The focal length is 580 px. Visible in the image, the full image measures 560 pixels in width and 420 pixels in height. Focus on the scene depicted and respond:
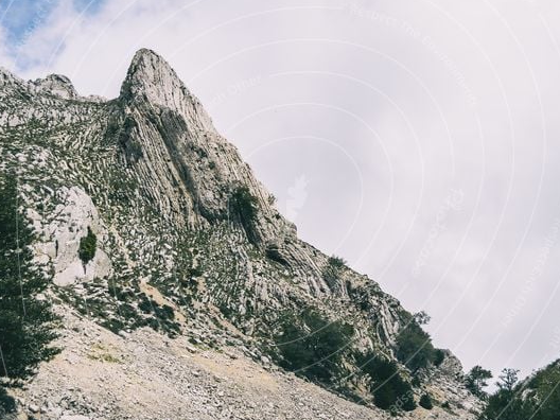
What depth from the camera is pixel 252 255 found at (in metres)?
68.6

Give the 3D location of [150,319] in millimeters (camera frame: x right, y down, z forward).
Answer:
(-9154, 7759, 40957)

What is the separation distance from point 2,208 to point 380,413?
39.8 metres

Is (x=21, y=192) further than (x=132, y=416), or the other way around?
(x=21, y=192)

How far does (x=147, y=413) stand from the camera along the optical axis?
84.8 feet

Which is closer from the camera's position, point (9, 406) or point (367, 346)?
point (9, 406)

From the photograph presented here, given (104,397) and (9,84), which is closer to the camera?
(104,397)

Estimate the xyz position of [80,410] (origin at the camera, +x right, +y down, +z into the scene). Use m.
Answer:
(-7.77, 7.82, 22.51)

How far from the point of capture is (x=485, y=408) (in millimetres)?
25983

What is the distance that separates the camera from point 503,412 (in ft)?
78.7

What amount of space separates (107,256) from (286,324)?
63.5 ft

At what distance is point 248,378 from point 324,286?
36.2 metres

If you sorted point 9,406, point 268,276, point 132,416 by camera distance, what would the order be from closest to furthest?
point 9,406
point 132,416
point 268,276

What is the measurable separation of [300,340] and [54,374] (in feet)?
104

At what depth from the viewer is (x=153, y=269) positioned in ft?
172

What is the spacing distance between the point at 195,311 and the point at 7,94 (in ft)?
139

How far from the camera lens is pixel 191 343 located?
137ft

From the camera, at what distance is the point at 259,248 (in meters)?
71.3

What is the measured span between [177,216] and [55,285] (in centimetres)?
2988

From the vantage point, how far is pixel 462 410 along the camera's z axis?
7345cm

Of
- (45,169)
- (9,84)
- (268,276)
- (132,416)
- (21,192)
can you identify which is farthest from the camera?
(9,84)

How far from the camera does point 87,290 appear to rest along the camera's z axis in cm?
4000

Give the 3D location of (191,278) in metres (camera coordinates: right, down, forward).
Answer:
(-8.36, 6.49, 54.94)
